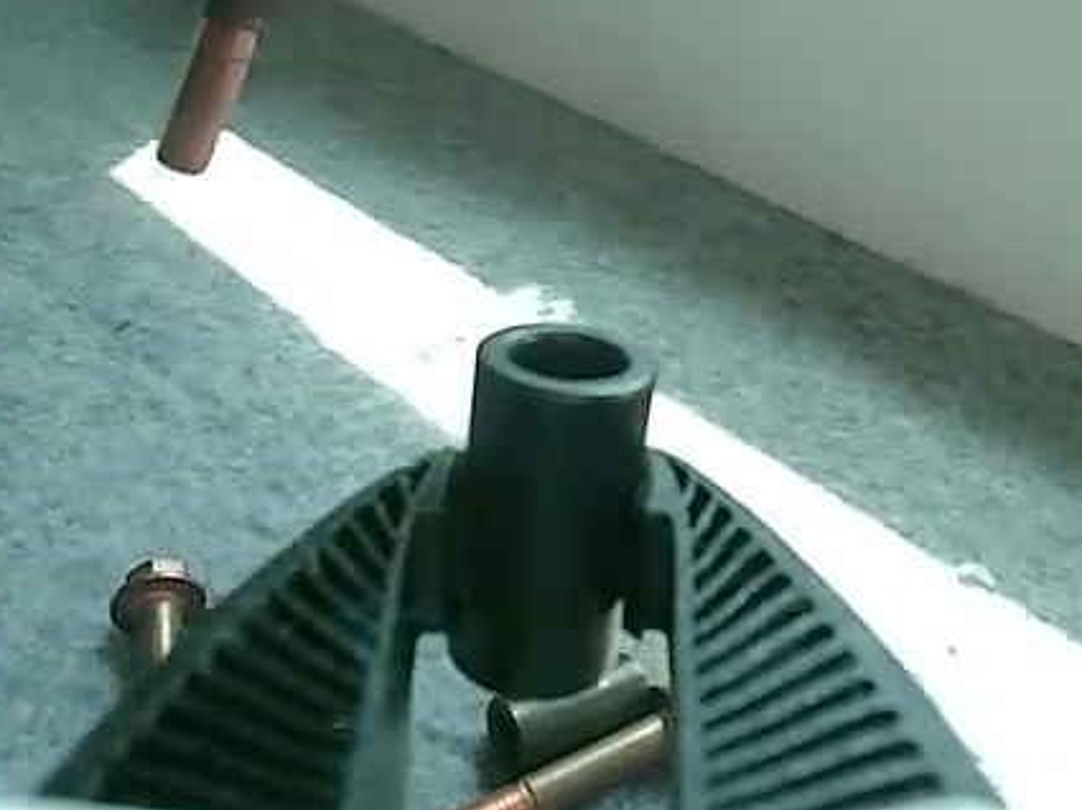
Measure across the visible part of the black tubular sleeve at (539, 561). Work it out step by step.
Real size ≈ 4.0 cm
Edge pixels: (526, 697), (563, 325)
Size in the image = √((563 − 526)² + (697 − 325)²) = 374 px
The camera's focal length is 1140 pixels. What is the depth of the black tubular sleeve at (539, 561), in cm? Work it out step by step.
Depth = focal length × real size ÷ size in the image = 1140 × 4.0 ÷ 374 = 12.2 cm
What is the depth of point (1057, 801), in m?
0.28
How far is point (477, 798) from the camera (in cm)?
24.7
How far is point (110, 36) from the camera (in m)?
0.60
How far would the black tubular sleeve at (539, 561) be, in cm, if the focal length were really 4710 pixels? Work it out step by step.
Depth = focal length × real size ÷ size in the image = 4710 × 4.0 ÷ 374 = 50.4 cm
